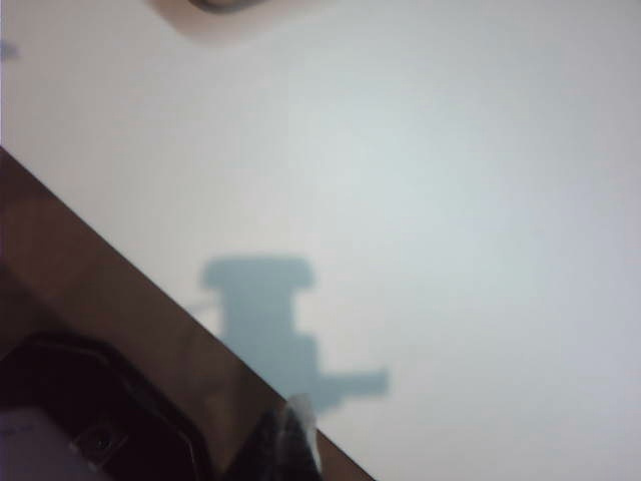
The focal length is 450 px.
whats closer to the camera the spot at x=581, y=149 or the spot at x=123, y=353 The spot at x=123, y=353
Depth estimate for the spot at x=504, y=351, please. Measure in cm. 41.9 centimeters
Measure the spot at x=123, y=353 to the spot at x=99, y=295, straight line. Measure in cm. 5.2 centimeters
distance camera the spot at x=99, y=295
Measure in cm. 37.9 centimeters
How far away from the viewer does the spot at x=57, y=324 sit, in cm? 37.1 centimeters
